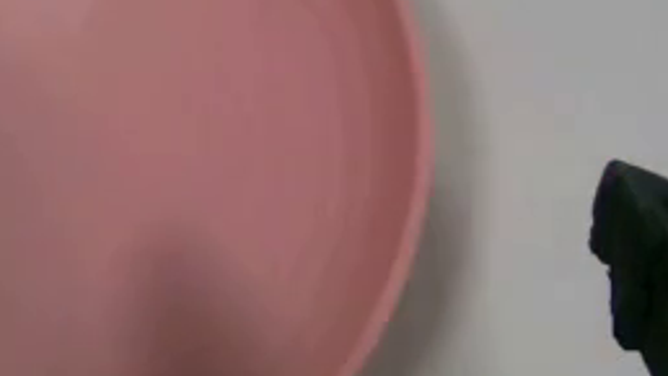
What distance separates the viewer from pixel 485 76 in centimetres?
18.2

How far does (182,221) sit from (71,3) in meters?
0.058

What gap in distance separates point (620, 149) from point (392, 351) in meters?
0.061

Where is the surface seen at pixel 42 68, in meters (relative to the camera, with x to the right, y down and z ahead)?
(-0.064, -0.026, 0.179)

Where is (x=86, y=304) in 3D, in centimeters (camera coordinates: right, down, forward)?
(-4.9, 2.3, 16.0)

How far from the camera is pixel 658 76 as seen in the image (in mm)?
183

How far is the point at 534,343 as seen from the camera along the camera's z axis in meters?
0.161

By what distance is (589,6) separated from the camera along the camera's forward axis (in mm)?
189

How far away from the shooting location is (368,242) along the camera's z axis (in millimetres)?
154

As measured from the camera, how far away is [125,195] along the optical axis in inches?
6.66

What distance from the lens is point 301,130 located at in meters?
0.168

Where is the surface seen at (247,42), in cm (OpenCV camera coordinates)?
(-1.9, -3.0, 17.5)

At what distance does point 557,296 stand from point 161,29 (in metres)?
0.096

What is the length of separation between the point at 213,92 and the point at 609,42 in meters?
0.083

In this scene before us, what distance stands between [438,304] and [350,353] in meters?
0.028

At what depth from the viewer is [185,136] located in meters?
0.173

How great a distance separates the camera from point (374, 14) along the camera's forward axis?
0.538 ft
